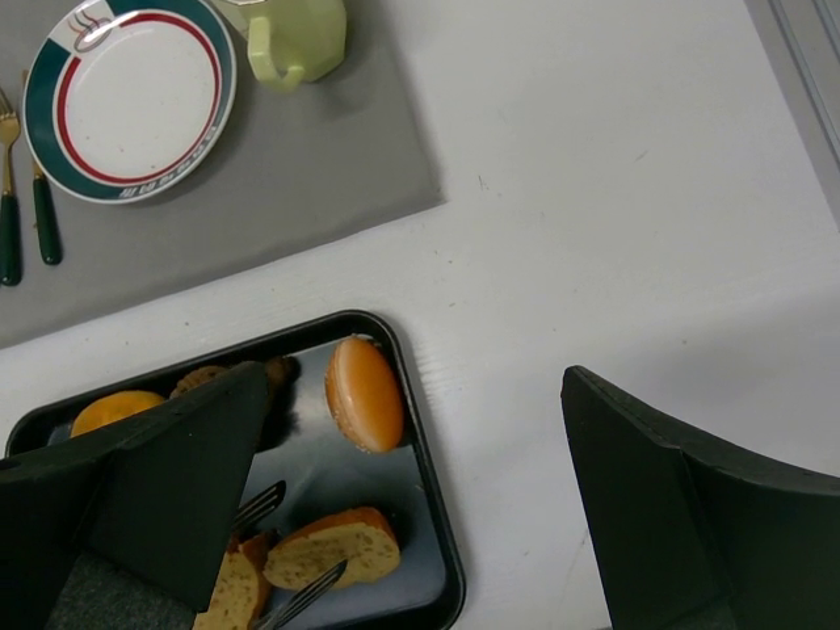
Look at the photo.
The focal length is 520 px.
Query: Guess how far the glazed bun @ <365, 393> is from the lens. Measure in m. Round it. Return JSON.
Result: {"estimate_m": 0.35}
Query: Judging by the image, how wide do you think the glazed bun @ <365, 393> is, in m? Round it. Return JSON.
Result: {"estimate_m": 0.05}
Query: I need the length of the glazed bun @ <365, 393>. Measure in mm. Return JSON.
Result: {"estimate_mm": 82}
